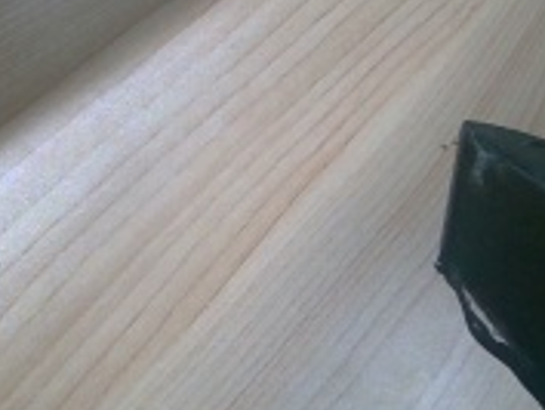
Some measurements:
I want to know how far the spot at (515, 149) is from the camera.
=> It's roughly 3.9 inches from the lens.
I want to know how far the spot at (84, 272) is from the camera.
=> It's roughly 7.0 inches from the lens.
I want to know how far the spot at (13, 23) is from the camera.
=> It's roughly 7.4 inches from the lens.
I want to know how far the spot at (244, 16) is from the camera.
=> It's roughly 8.8 inches from the lens.
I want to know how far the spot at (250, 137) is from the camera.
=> It's roughly 8.3 inches from the lens.
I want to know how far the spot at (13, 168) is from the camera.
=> It's roughly 6.9 inches from the lens.
